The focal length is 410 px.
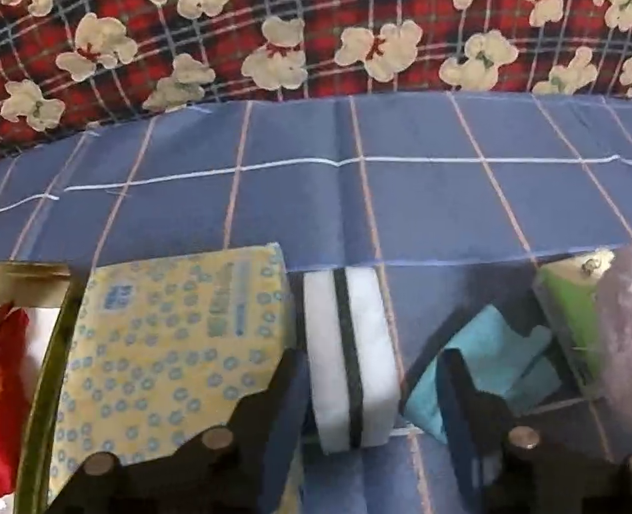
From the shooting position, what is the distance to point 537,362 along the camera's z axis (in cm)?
15.8

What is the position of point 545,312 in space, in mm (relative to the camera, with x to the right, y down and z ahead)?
(115, 28, 182)

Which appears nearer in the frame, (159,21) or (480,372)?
(480,372)

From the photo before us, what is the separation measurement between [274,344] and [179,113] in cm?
27.6

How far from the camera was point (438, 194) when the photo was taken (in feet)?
0.830

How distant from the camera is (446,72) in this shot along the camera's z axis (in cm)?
33.7

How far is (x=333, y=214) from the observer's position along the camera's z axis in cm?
24.8

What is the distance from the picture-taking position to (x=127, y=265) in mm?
164

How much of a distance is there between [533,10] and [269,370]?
0.362 meters

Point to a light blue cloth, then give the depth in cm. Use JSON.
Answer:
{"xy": [491, 361], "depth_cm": 15.9}

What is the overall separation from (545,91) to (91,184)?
1.423 feet

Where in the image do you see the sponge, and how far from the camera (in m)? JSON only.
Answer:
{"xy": [347, 361], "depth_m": 0.126}

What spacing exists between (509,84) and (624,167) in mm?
143

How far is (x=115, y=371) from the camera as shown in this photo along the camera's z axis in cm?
13.0

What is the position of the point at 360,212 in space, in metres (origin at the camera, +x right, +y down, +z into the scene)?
(0.027, -0.027, 0.246)

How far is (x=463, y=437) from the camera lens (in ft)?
0.260

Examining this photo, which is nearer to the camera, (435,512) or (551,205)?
(435,512)

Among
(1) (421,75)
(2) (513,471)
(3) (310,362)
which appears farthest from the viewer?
(1) (421,75)

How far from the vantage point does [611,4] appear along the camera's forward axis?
0.256 m
